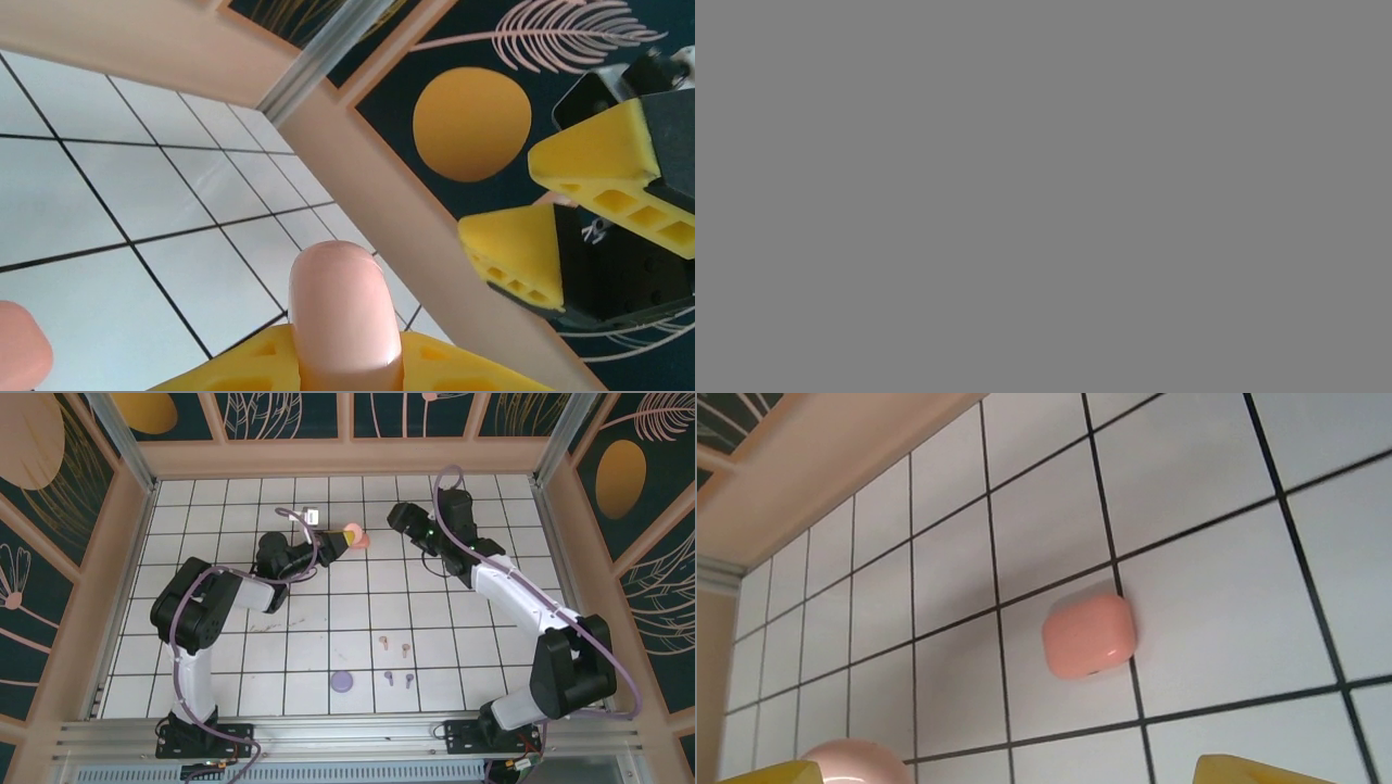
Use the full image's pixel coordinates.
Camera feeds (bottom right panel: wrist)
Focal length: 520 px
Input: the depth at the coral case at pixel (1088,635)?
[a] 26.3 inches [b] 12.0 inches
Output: b
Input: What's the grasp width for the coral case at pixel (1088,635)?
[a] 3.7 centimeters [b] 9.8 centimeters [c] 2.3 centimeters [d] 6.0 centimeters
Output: d
